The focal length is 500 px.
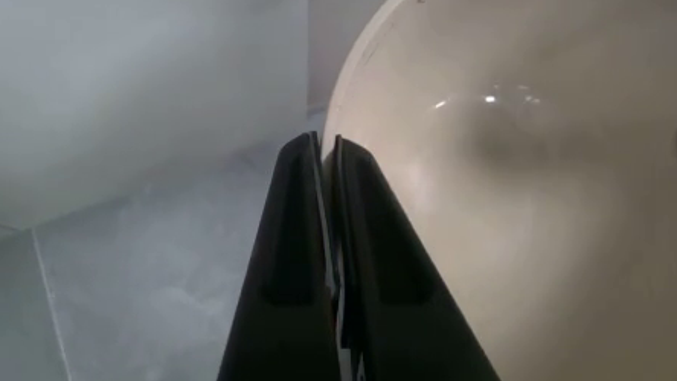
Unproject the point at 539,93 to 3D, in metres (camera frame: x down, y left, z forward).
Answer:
(-0.034, -0.068, 0.178)

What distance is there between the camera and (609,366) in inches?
6.29

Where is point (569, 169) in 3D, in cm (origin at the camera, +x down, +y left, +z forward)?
(-0.7, -8.1, 18.4)

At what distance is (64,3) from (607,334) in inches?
11.10

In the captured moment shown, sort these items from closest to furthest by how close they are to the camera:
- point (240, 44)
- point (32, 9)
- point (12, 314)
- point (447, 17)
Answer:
1. point (447, 17)
2. point (32, 9)
3. point (240, 44)
4. point (12, 314)

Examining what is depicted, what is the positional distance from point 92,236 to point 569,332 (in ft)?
2.091

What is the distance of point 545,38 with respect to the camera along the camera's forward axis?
0.167m

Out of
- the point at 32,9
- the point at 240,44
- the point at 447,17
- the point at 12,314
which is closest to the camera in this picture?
the point at 447,17

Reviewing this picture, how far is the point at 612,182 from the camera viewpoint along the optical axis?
7.12 inches

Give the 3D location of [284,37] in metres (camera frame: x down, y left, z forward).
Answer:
(-0.123, 0.044, 0.394)

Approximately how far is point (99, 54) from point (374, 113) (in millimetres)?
229

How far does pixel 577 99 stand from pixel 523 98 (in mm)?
17

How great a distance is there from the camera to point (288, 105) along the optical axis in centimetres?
54.6

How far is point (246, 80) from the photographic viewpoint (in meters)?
0.438

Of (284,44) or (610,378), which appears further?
(284,44)

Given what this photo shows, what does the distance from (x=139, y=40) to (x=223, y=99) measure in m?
0.149

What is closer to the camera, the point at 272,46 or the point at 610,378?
the point at 610,378

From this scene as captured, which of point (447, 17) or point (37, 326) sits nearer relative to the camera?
point (447, 17)

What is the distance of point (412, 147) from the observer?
17.2 centimetres

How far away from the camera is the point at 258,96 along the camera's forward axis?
48.4 cm

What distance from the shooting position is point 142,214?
2.189 feet

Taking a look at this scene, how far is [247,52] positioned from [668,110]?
0.296 metres

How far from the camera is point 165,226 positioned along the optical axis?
0.670 metres
